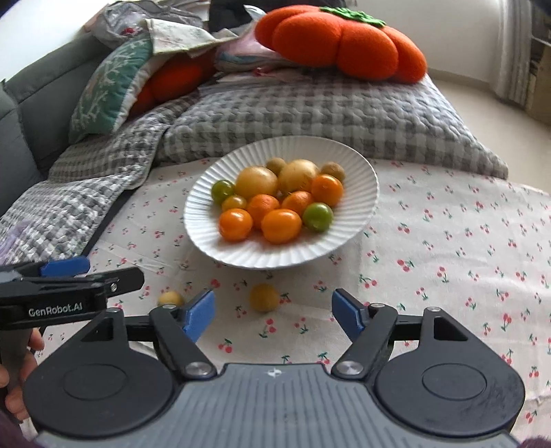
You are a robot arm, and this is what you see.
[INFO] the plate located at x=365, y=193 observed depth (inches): 10
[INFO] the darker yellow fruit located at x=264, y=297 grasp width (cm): 3
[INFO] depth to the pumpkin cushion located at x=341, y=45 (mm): 332
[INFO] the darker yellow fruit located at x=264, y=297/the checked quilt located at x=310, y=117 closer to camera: darker yellow fruit
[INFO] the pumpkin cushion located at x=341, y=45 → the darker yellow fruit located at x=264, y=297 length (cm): 41
